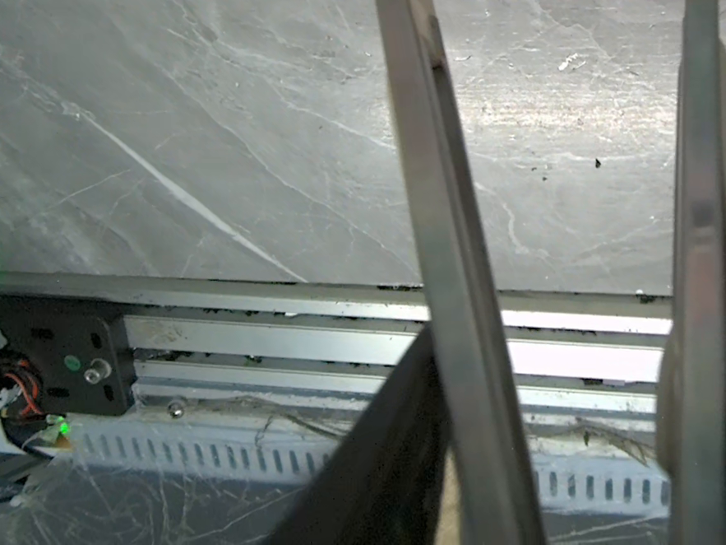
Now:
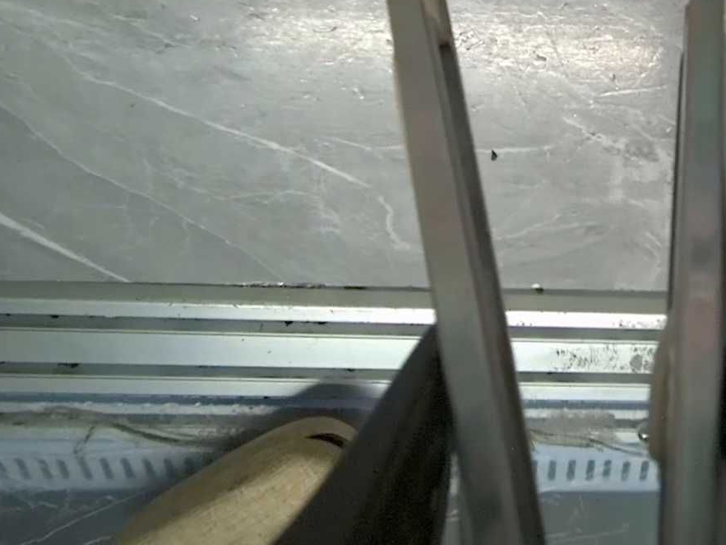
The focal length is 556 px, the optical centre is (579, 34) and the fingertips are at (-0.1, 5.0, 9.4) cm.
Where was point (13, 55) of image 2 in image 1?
[243, 90]
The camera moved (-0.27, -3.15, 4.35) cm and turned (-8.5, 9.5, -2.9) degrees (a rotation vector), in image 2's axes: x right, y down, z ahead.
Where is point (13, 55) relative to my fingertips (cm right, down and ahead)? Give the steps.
Match in image 1: (243, 90)
Lens distortion: small
Without the rotation = (243, 90) rotated by (8.5, -9.5, 2.9) degrees = (102, -13)
Shift in x = 102 - 13 = 89 px
Pixels from centre = 102 - 579 = -477 px
Depth = (focal length · move right - pixels from centre · move ahead) / shift = (556 · (-0.27) - (-477) · 4.35) / 89 = (-150.12 - (-2074.95)) / 89 = 1924.83 / 89 = 21.6 cm
Right of the camera ≈ -22.3 cm
Down from the camera ≈ 0.8 cm
Offset = (right, down, depth) - fingertips = (-22.3, 0.8, 21.6) - (-0.1, 5.0, 9.4) = (-22.2, -4.2, 12.2) cm
Between the fingers? no
